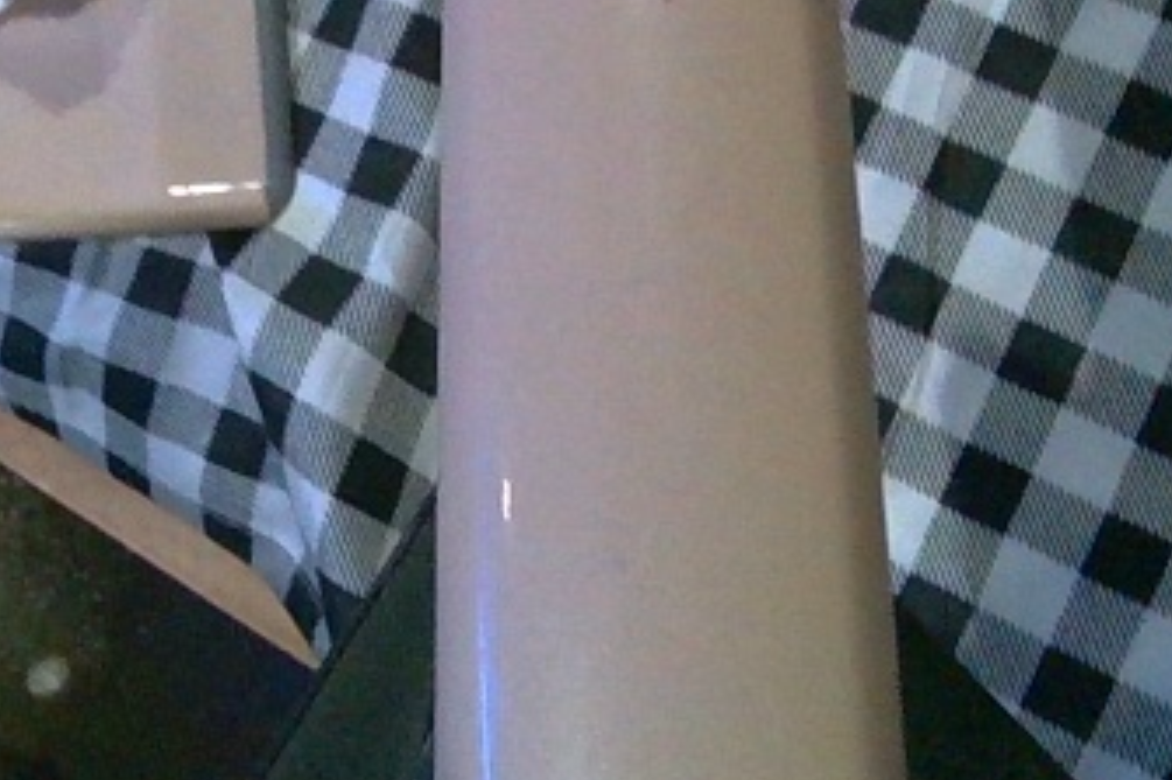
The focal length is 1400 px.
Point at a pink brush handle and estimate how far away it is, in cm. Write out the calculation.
Location: (648, 225)
Endpoints: (443, 195), (852, 181)
Span in pixels = √((852 - 443)² + (195 - 181)²) = 409 px
True span ≈ 2.4 cm
Depth = focal length × true span / span in pixels = 1400 × 2.4 / 409 = 8.2 cm
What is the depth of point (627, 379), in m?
0.073
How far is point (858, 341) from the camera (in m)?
0.079
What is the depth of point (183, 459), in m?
0.226
